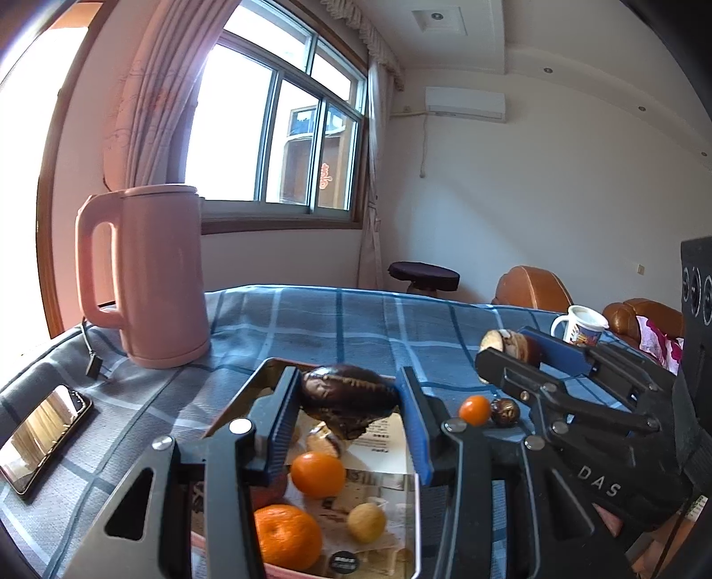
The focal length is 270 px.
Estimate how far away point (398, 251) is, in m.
2.62
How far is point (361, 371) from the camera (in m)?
0.11
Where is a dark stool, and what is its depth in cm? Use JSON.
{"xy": [426, 278], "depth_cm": 205.8}
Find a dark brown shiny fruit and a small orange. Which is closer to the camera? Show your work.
Dark brown shiny fruit: at (339, 394), depth ≈ 9.7 cm
Small orange: at (317, 473), depth ≈ 15.9 cm
Compare the depths: 9.7 < 15.9
Closer: dark brown shiny fruit
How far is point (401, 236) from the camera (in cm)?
257.4
